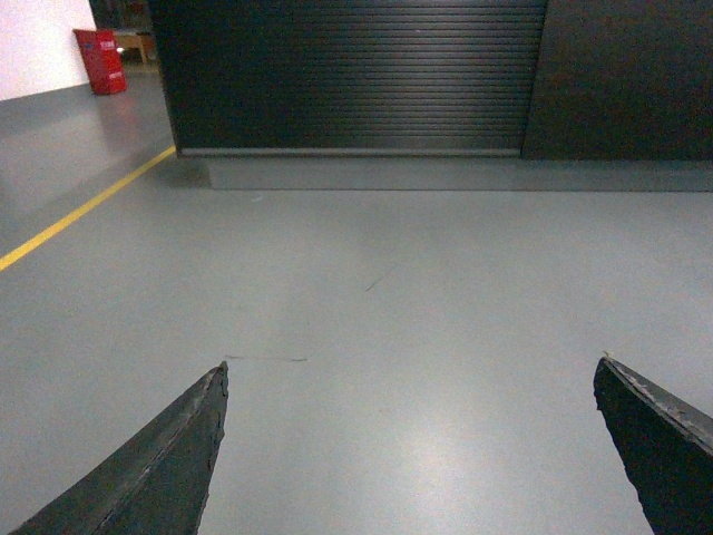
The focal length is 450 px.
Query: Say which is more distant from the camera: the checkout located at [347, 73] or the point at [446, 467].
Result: It would be the checkout located at [347, 73].
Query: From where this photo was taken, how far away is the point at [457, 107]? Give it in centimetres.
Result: It's roughly 169.6 cm from the lens.
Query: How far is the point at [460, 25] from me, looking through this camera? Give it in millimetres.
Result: Its depth is about 1560 mm.
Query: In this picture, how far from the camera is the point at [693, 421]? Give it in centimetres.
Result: That's 7.7 cm.
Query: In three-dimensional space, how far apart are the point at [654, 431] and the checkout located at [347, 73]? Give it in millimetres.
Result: Just about 1769 mm.
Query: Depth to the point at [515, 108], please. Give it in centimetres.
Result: Close to 168.1 cm.
